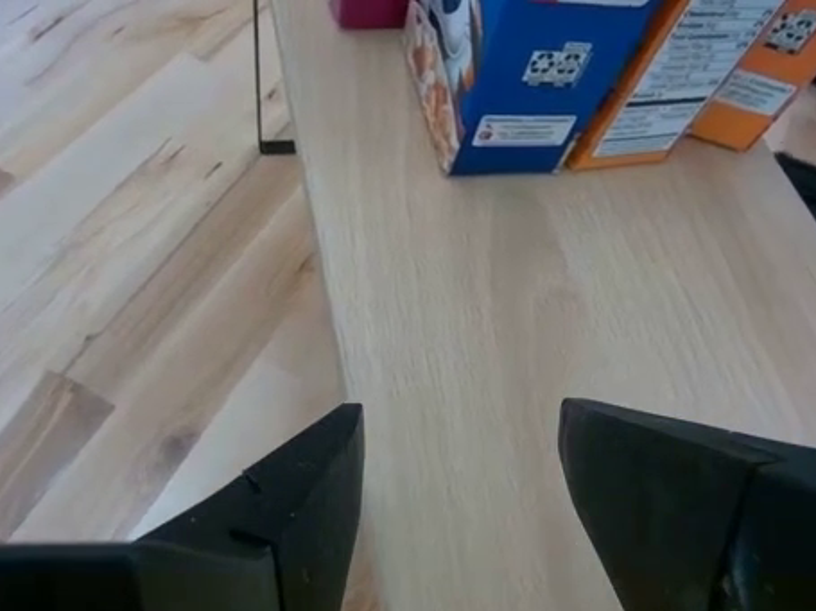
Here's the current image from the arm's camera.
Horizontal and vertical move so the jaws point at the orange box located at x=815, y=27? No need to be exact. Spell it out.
Right by one hundred twenty-three millimetres / up by eighty-four millimetres
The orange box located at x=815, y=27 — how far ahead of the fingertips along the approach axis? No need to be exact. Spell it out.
One hundred fourteen millimetres
